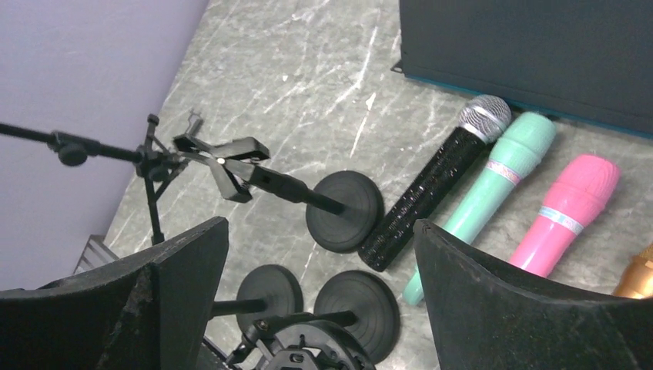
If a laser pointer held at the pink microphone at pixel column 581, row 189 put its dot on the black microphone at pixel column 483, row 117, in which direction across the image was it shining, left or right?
left
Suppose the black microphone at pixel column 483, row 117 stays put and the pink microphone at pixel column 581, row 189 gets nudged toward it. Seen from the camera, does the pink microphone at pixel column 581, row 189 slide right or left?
left
